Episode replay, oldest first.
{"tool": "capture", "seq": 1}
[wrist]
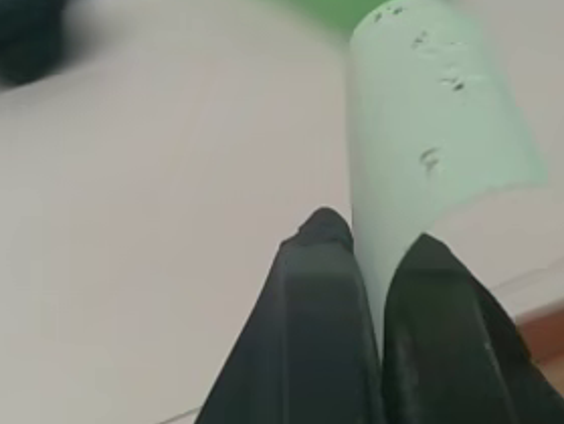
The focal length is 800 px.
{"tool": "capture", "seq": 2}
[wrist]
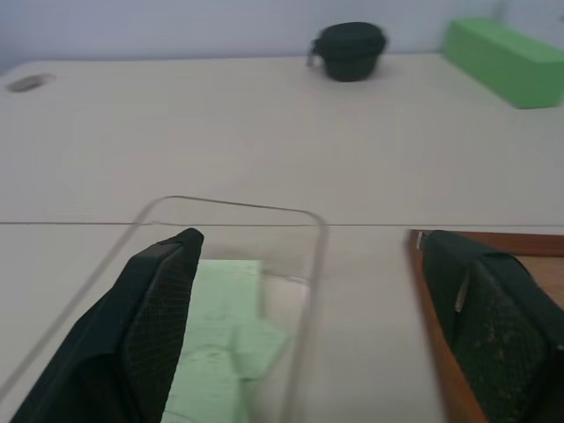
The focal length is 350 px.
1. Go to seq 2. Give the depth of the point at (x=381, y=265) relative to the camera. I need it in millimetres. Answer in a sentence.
The z-distance from the camera to the point at (x=381, y=265) is 218 mm.
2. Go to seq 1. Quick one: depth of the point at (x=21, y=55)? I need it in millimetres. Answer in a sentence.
The point at (x=21, y=55) sits 428 mm from the camera.
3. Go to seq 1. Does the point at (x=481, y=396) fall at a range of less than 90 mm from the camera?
yes
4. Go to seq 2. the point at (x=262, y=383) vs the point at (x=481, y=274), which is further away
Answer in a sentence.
Between the point at (x=262, y=383) and the point at (x=481, y=274), the greater distance from the camera belongs to the point at (x=262, y=383).
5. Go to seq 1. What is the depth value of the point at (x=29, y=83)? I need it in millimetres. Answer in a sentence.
The point at (x=29, y=83) lies at roughly 449 mm from the camera.
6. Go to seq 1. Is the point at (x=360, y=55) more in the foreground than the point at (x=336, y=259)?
no
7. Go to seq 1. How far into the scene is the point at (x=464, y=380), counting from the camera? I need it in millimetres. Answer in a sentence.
The distance between the lens and the point at (x=464, y=380) is 65 mm.
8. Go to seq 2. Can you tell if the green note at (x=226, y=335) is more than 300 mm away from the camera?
no
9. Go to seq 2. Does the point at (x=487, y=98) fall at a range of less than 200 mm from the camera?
no
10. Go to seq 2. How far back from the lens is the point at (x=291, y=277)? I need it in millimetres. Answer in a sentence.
In camera coordinates, the point at (x=291, y=277) has a depth of 217 mm.
